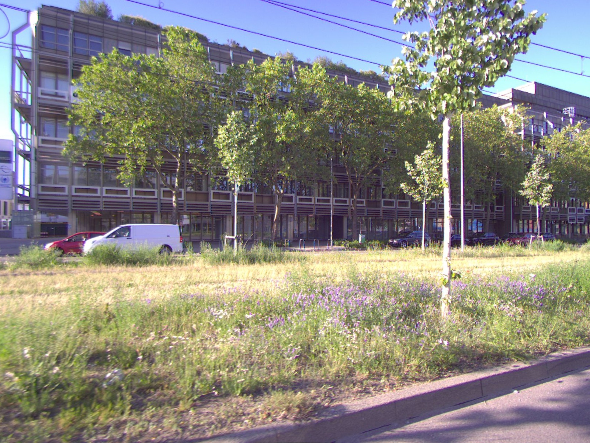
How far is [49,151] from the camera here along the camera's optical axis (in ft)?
107

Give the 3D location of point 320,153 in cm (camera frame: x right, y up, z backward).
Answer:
(265, 680, -3787)

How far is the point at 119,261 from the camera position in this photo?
41.3 ft

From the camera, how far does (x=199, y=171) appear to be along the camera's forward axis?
34.9 metres

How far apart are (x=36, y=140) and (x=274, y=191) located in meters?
22.6

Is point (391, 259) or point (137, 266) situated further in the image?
point (391, 259)

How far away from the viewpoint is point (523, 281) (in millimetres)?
6111

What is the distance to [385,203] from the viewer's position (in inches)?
1943

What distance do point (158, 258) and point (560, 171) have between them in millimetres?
51566

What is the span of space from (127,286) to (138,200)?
3125cm

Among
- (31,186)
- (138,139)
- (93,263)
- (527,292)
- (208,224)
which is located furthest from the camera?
(208,224)

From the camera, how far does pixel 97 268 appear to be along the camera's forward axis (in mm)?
10481

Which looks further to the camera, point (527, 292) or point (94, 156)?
point (94, 156)

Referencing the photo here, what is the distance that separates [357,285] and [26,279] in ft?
25.4

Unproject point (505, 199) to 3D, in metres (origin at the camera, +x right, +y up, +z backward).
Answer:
(33.89, 3.38, -57.91)

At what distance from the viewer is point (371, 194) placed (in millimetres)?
51275

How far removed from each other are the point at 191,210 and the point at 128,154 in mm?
9195

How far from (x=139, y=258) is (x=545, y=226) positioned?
6847 centimetres

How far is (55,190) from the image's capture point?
32.5 metres

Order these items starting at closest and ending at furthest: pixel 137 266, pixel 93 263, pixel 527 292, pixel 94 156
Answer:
1. pixel 527 292
2. pixel 137 266
3. pixel 93 263
4. pixel 94 156

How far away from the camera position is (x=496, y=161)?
165 feet

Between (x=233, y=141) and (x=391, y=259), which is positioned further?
(x=233, y=141)

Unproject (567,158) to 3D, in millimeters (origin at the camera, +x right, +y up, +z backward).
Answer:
(35455, 7831, -46776)
